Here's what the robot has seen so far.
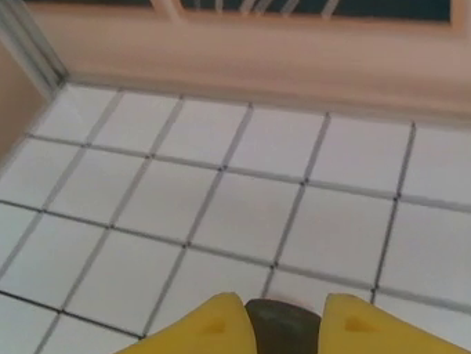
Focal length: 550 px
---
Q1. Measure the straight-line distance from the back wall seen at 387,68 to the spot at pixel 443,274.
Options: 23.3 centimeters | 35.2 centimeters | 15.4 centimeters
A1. 23.3 centimeters

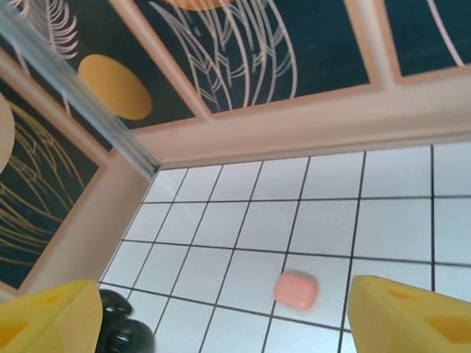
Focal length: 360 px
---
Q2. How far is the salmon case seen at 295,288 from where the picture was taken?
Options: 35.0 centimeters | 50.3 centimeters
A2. 50.3 centimeters

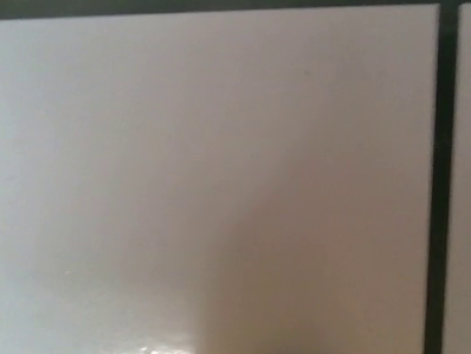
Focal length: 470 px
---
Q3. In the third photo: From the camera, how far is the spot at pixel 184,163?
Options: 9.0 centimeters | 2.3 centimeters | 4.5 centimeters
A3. 9.0 centimeters

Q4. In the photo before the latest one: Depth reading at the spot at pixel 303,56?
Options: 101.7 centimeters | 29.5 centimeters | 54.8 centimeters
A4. 54.8 centimeters

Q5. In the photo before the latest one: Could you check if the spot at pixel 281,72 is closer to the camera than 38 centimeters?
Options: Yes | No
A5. No

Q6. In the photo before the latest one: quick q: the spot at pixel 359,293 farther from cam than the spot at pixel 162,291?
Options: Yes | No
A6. No

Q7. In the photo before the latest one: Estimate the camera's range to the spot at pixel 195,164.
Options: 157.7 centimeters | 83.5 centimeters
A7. 83.5 centimeters

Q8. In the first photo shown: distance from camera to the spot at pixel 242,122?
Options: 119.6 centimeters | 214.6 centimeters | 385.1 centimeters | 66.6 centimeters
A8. 66.6 centimeters

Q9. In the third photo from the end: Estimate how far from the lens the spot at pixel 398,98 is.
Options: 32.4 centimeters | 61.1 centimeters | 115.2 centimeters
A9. 61.1 centimeters

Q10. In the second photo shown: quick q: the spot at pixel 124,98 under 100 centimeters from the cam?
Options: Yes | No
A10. Yes

